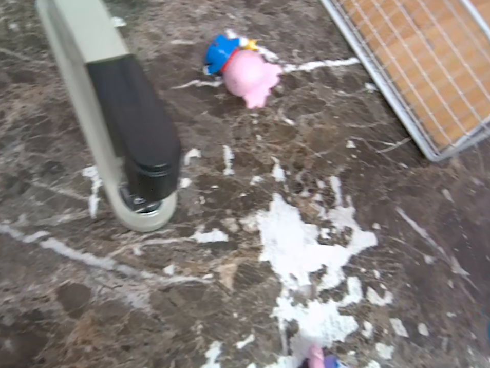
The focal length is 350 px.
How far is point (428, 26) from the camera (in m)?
0.329
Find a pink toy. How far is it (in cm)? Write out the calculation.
Location: (249, 74)
Opposite edges: (226, 63), (270, 90)
Span in the image = sqrt((270 - 226)**2 + (90 - 63)**2) = 52 px
True span ~ 3.4 cm
Depth = focal length * true span / span in the image = 350 * 3.4 / 52 = 22.9 cm
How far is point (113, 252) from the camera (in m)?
0.189
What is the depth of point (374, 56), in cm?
29.3
